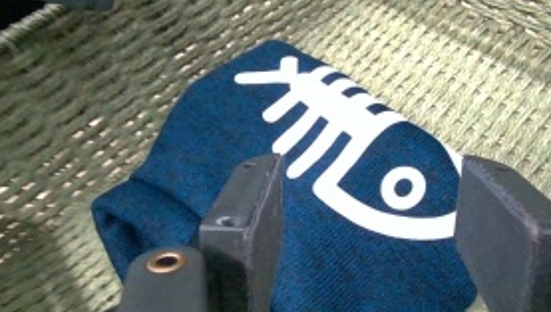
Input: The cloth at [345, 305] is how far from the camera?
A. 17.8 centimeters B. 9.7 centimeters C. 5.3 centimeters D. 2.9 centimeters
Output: A
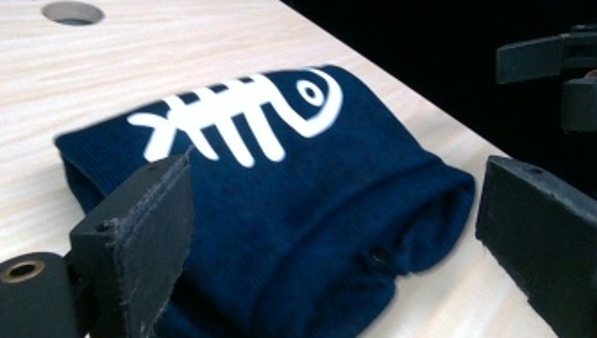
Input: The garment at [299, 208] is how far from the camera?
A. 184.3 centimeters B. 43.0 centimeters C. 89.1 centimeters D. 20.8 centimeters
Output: D
